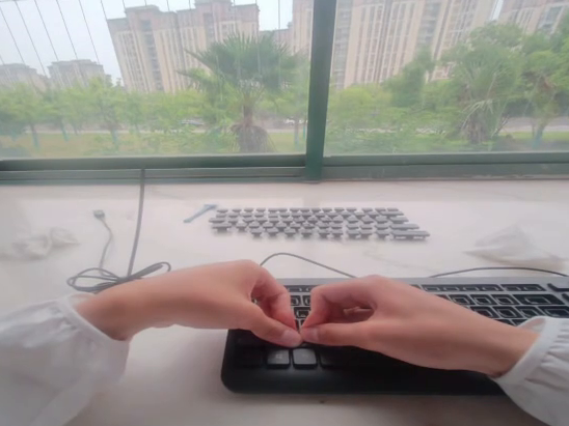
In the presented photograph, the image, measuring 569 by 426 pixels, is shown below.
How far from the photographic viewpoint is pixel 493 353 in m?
0.171

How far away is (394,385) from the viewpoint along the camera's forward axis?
0.202 meters

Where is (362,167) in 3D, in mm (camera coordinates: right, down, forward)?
(180, -136, 806)

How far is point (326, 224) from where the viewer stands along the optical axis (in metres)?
0.517

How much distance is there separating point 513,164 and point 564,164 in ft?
0.382

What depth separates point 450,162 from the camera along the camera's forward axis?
2.728 feet

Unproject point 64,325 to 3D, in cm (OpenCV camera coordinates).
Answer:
(-12.0, 8.0, 15.7)

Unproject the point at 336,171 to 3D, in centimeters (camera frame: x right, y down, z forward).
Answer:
(12.0, -12.5, 79.8)

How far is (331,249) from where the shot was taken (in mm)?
436

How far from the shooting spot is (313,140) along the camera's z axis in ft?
2.491

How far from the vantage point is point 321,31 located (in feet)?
2.197

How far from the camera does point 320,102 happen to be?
0.715 meters

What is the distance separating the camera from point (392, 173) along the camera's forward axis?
2.696 ft
